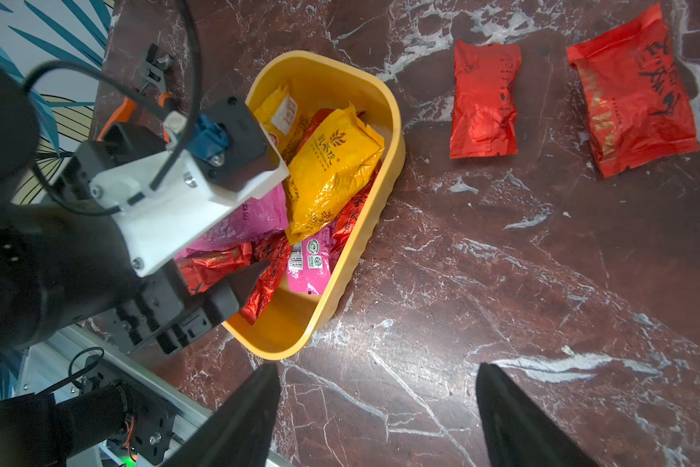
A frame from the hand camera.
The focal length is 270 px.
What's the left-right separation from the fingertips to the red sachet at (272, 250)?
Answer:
left: 3.8 inches
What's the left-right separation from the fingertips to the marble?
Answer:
right: 6.6 inches
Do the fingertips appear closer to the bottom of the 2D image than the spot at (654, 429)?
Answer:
no
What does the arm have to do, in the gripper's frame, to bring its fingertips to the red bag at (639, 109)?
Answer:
right: 7.0 inches, up: 2.8 inches, forward: 5.3 inches
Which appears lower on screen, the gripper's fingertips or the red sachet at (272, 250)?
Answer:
the gripper's fingertips
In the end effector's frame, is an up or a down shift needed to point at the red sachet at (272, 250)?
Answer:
down
